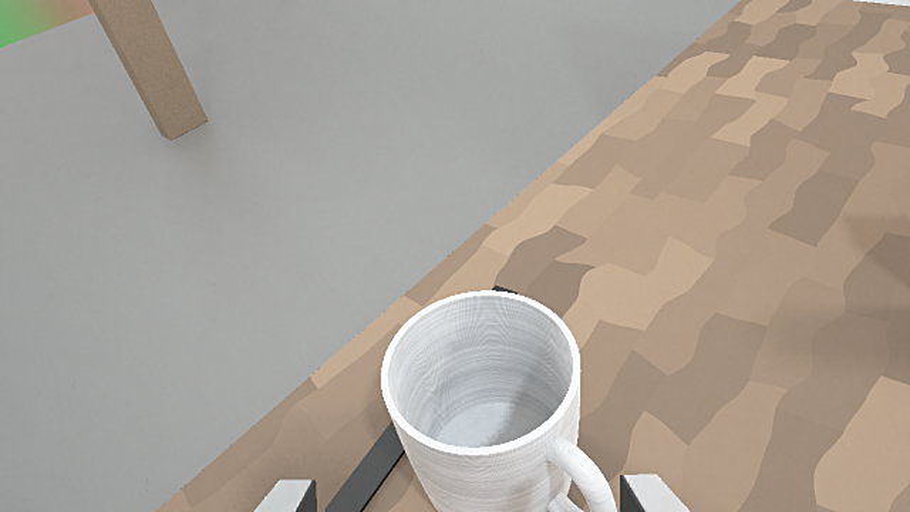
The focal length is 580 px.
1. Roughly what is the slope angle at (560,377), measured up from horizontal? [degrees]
approximately 89°
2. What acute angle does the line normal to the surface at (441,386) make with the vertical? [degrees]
approximately 87°
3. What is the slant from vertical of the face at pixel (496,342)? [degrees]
approximately 1°
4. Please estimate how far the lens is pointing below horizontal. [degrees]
approximately 42°
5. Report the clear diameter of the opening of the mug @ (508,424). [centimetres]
approximately 8 cm
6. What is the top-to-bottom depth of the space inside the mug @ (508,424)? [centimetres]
approximately 8 cm
